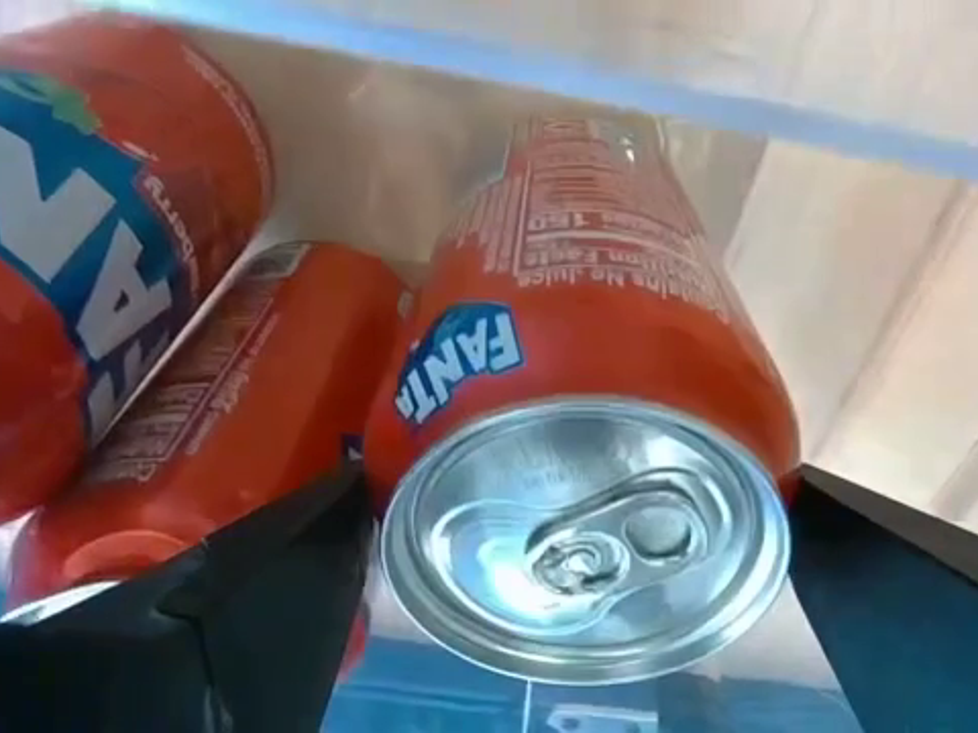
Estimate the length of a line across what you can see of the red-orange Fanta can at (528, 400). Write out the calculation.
Actual size ~ 5.9 cm
Endpoints: (375, 400), (789, 400)
Apparent size = 789 - 375 = 414 px
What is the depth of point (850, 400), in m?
0.227
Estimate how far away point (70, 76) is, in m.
0.120
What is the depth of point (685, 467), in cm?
8.4
